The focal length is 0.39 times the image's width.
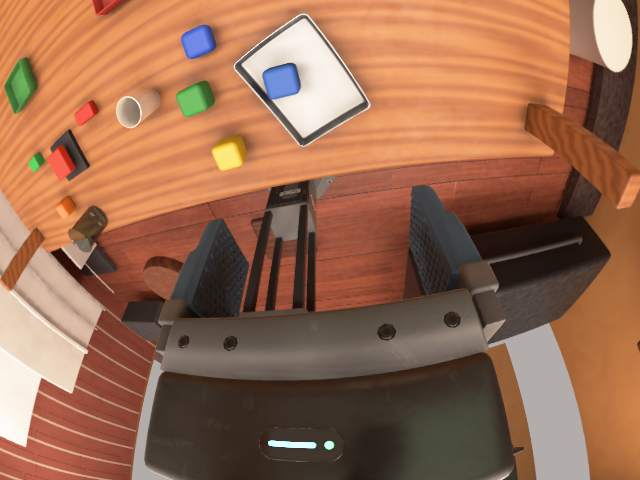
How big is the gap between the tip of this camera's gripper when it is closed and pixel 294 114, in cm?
27.8

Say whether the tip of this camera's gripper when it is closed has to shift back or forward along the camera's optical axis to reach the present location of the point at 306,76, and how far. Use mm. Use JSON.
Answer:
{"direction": "forward", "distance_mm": 168}

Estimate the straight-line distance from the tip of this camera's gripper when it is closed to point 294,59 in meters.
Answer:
0.285

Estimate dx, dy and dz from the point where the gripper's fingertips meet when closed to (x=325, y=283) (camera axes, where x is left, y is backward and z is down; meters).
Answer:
(-0.044, -1.871, 0.354)

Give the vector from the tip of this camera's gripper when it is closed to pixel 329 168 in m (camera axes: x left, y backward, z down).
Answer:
(-0.016, -0.277, -0.114)

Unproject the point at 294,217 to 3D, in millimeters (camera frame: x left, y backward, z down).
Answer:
(95, -939, -84)

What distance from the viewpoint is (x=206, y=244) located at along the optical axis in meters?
0.111

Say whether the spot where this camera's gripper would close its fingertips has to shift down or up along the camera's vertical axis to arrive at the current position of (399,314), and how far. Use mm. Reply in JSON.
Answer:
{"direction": "down", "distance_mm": 25}

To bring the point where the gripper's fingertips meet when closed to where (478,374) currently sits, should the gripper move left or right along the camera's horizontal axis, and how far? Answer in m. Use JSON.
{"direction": "right", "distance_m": 0.037}

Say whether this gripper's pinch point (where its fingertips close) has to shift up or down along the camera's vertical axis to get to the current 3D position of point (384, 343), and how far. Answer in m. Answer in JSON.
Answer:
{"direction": "down", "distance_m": 0.031}

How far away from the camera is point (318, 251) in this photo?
1.740 metres

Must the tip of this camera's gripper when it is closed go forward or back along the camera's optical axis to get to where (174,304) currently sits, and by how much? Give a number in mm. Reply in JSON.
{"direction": "back", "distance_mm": 46}

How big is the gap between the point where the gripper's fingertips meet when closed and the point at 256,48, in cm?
28.7

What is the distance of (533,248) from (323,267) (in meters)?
1.428

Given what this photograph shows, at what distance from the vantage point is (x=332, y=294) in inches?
83.27

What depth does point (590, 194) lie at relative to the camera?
1.166 metres

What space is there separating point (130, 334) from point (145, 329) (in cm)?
99.7

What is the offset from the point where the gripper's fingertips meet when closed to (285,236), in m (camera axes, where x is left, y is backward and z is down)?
(0.138, -0.876, -0.009)

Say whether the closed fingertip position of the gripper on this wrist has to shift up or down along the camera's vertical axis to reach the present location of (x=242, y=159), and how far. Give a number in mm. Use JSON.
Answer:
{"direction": "up", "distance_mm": 116}

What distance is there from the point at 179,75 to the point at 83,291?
2169mm
